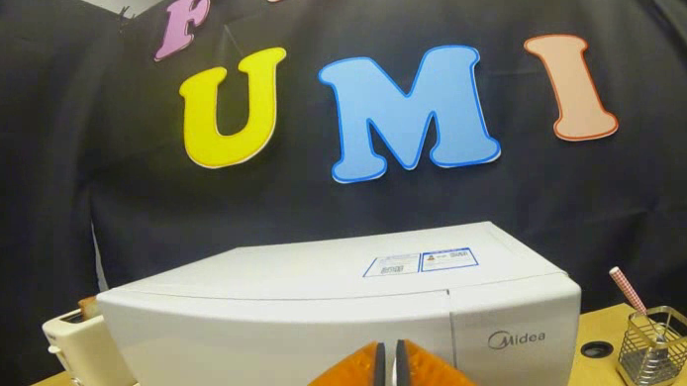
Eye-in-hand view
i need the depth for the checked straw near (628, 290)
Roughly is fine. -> about 0.25 meters
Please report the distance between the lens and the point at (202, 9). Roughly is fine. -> about 0.83 meters
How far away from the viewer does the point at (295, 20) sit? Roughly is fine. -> about 0.72 meters
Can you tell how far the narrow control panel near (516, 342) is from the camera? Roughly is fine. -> about 0.13 meters
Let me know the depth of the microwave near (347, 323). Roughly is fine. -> about 0.15 meters
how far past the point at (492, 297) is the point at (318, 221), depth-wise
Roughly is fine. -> about 0.53 meters
